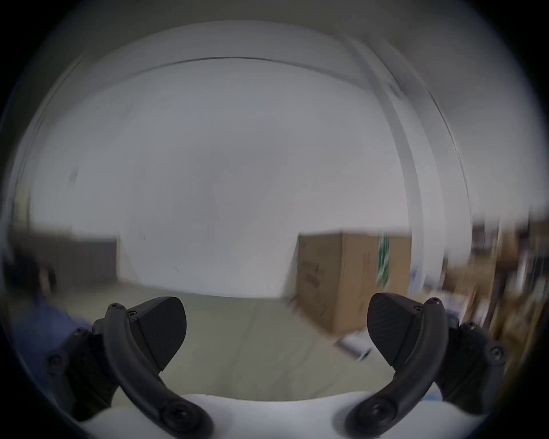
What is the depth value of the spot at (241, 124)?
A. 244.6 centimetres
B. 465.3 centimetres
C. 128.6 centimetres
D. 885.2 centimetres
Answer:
C. 128.6 centimetres
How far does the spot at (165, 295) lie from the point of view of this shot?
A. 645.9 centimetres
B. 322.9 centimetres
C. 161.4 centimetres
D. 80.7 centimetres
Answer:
D. 80.7 centimetres
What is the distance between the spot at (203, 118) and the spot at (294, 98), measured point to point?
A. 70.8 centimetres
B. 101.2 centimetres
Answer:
B. 101.2 centimetres
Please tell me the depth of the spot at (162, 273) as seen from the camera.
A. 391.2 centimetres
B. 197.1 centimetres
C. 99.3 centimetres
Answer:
C. 99.3 centimetres
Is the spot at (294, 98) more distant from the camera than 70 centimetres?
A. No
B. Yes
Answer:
B. Yes
